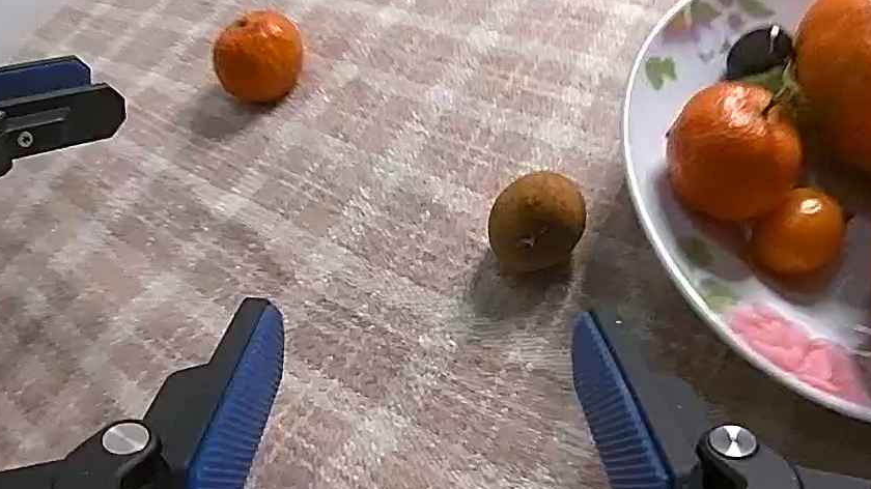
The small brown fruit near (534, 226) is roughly 2.8 centimetres across.
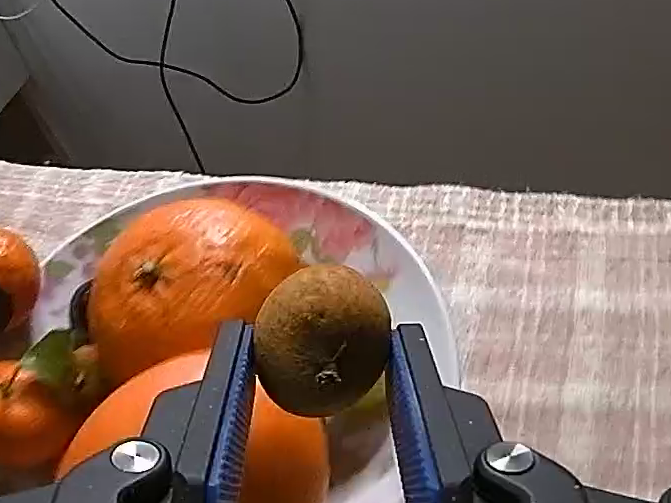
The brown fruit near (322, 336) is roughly 2.6 centimetres across.
